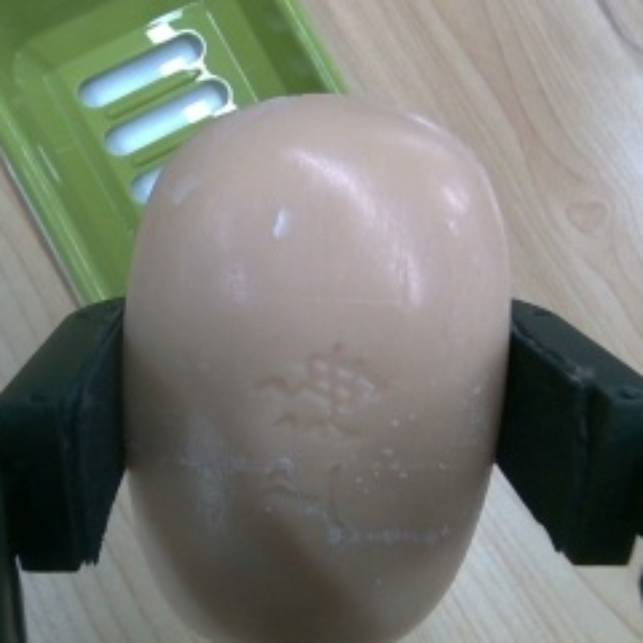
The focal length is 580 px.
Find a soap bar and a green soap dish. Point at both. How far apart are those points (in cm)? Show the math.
Soap bar: pixel (317, 320), depth ≈ 7.5 cm
Green soap dish: pixel (100, 76), depth ≈ 18.3 cm
Gap across the image ≈ 9.7 cm
Depth gap = 18.3 - 7.5 = 10.8 cm
Distance = √(gap across the image² + depth gap²) = √(9.7² + 10.8²) = 14.5 cm
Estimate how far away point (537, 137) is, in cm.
20.7
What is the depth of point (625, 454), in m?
0.070
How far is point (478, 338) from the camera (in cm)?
8.0
